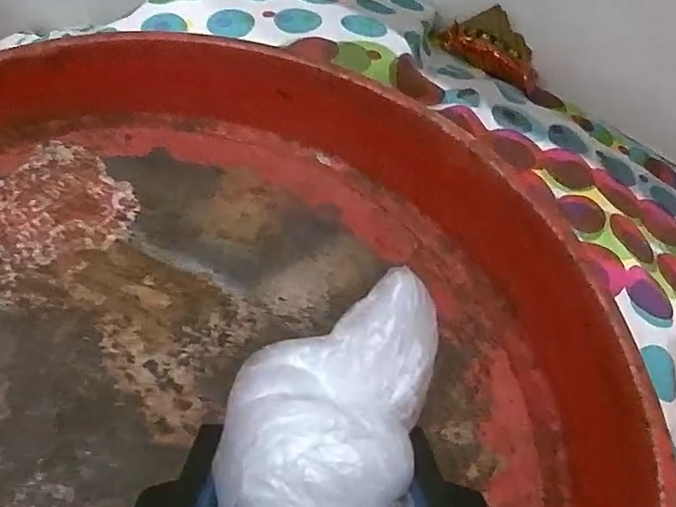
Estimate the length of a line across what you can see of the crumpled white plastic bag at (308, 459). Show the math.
Actual size ≈ 3.6 cm
Edge pixels: (216, 453), (413, 467)
Size in pixels = √((413 − 216)² + (467 − 453)²) = 197 px
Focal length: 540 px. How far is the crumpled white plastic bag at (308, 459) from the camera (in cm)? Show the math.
Depth = focal length × actual size / size in pixels = 540 × 3.6 / 197 = 9.9 cm
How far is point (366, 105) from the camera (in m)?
0.206
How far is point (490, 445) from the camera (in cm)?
15.8
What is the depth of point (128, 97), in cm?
22.1
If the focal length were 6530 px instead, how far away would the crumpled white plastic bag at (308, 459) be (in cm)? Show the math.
Depth = focal length × actual size / size in pixels = 6530 × 3.6 / 197 = 119.3 cm
